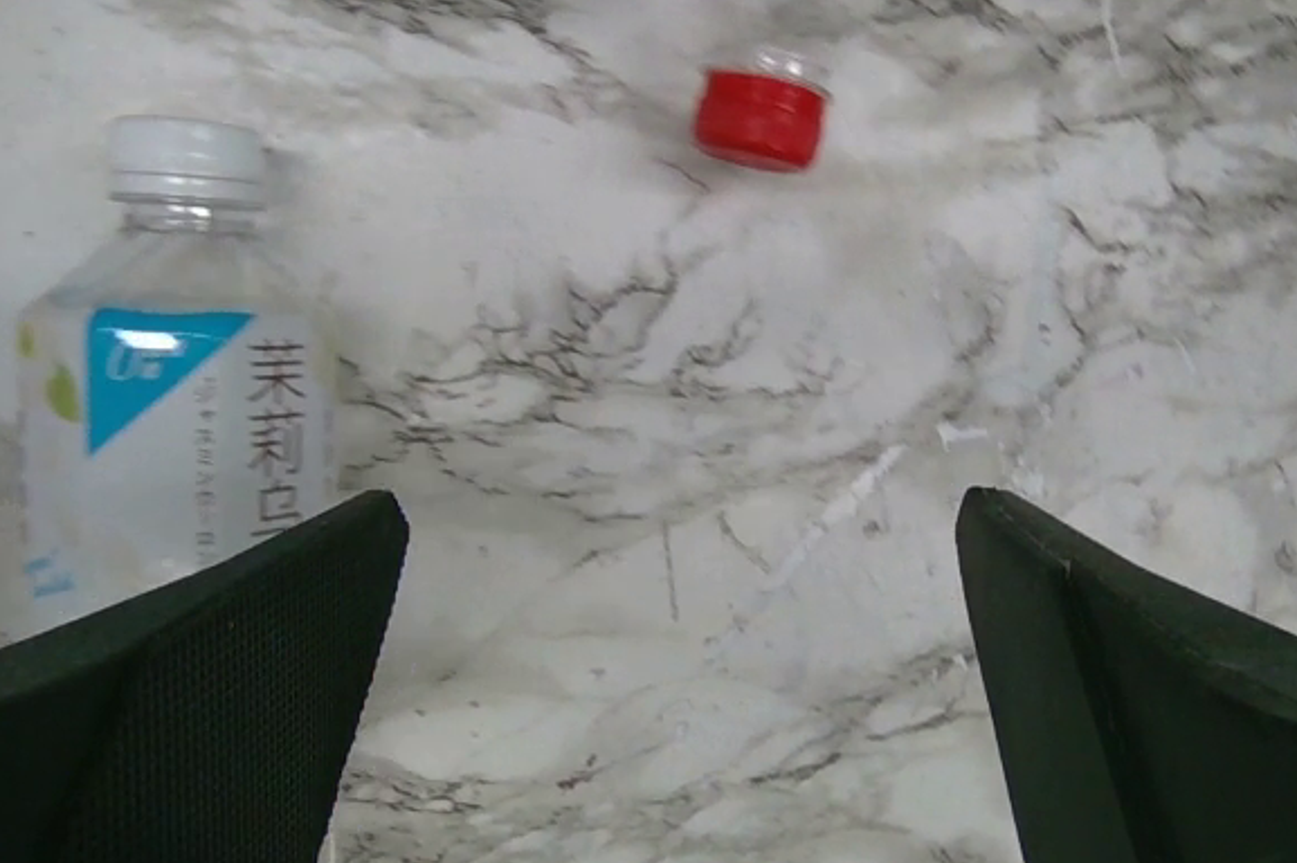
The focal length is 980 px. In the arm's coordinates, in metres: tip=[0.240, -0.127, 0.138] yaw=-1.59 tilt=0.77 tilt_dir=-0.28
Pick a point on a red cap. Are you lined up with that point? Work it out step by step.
Red cap: pixel (760, 111)
Spot straight below the gripper: (584, 393)
Offset right in the image ≈ 0.039 m
Offset up in the image ≈ 0.072 m
Image right, in the arm's axes = (cos(yaw), sin(yaw)) = (cos(-1.59), sin(-1.59)) = (-0.019, -1.000)
Image up, in the arm's axes = (-sin(yaw), cos(yaw)) = (1.000, -0.019)
Move = offset right × image right + offset up × image up = 0.039 × (-0.019, -1.000) + 0.072 × (1.000, -0.019) = (0.071, -0.040) m
New position = tip + move = (0.240, -0.127) + (0.071, -0.040) = (0.311, -0.167) m
Length of the move = √(0.071² + (-0.040)²) = 0.081 m
Lined up (within 0.02 m)? 0.081 ≥ 0.02, so no
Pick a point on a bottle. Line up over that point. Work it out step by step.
Bottle: pixel (178, 365)
Spot straight below the gripper: (584, 393)
Offset right in the image ≈ -0.086 m
Offset up in the image ≈ 0.017 m
Image right, in the arm's axes = (cos(yaw), sin(yaw)) = (cos(-1.59), sin(-1.59)) = (-0.019, -1.000)
Image up, in the arm's axes = (-sin(yaw), cos(yaw)) = (1.000, -0.019)
Move = offset right × image right + offset up × image up = -0.086 × (-0.019, -1.000) + 0.017 × (1.000, -0.019) = (0.019, 0.086) m
New position = tip + move = (0.240, -0.127) + (0.019, 0.086) = (0.259, -0.041) m
Length of the move = √(0.019² + 0.086²) = 0.088 m
Lined up before moving (within 0.02 m)? 0.088 ≥ 0.02, so no
